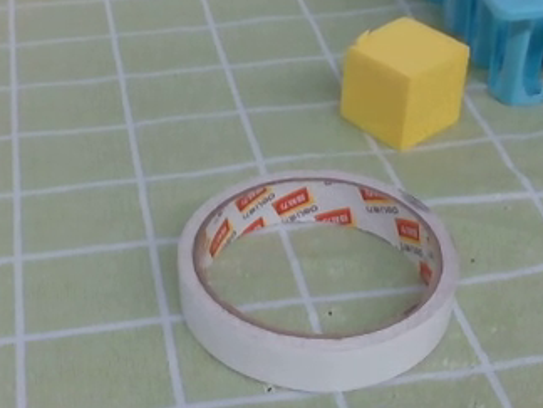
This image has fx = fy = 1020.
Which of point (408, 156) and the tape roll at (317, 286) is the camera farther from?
point (408, 156)
